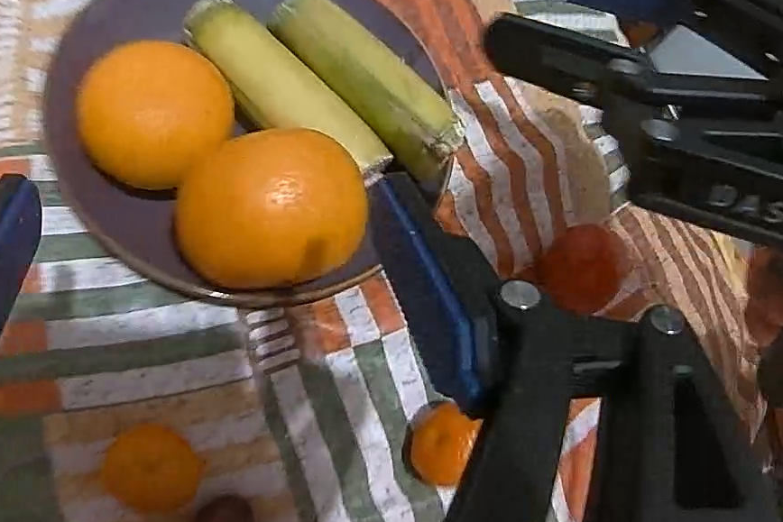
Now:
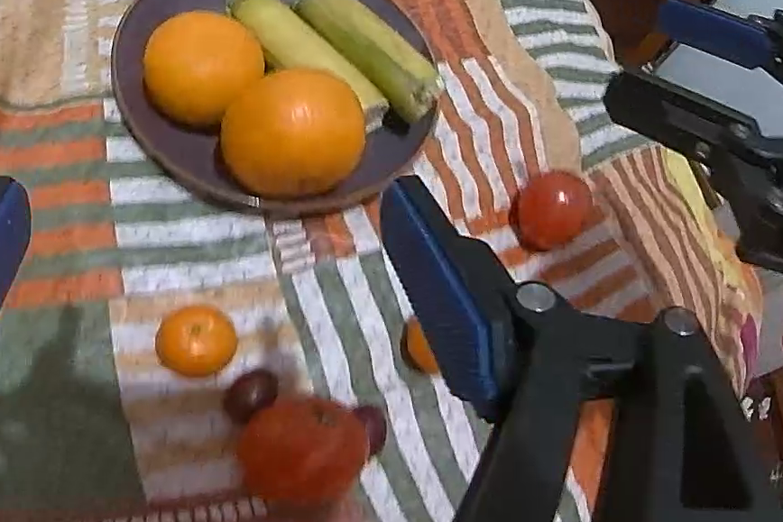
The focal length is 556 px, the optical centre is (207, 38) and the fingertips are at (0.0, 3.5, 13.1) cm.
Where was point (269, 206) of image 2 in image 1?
[239, 298]
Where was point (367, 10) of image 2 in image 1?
[364, 30]
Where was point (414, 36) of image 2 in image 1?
[420, 59]
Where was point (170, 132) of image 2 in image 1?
[113, 198]
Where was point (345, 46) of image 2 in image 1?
[336, 80]
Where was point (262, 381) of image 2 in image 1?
[235, 510]
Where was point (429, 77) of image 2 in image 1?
[444, 121]
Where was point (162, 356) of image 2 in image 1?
[110, 490]
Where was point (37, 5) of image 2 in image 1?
out of view
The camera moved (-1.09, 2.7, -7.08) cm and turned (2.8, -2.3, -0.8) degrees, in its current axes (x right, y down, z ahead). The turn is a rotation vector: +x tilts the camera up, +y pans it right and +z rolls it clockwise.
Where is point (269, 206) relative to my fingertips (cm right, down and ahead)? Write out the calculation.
Same point in image 1: (239, 298)
Lens distortion: too large to triangulate
Depth ≈ 25.6 cm
Right of the camera ≈ 2.9 cm
Down from the camera ≈ 8.0 cm
Offset = (right, down, depth) - fingertips = (2.9, 8.0, 25.6) - (0.0, 3.5, 13.1) = (2.9, 4.5, 12.5) cm
Between the fingers? no
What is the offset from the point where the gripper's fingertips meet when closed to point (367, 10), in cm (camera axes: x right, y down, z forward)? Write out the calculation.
Same point in image 1: (364, 30)
Lens distortion: small
With the camera's turn undone = (364, 30) rotated by (-2.8, 2.3, 0.8) degrees = (388, 60)
Parallax in y = 60 - 10 = 50 px
Pixels from centre = 60 - 38 = 22 px
Depth = (focal length × move down - pixels from centre × move ahead) / parallax = (556 × 2.7 - 22 × (-7.08)) / 50 = (1501.2 - (-155.76)) / 50 = 1656.96 / 50 = 33.1 cm
Right of the camera ≈ 9.8 cm
Down from the camera ≈ -1.7 cm
Offset = (right, down, depth) - fingertips = (9.8, -1.7, 33.1) - (0.0, 3.5, 13.1) = (9.8, -5.2, 20.0) cm
Between the fingers? no
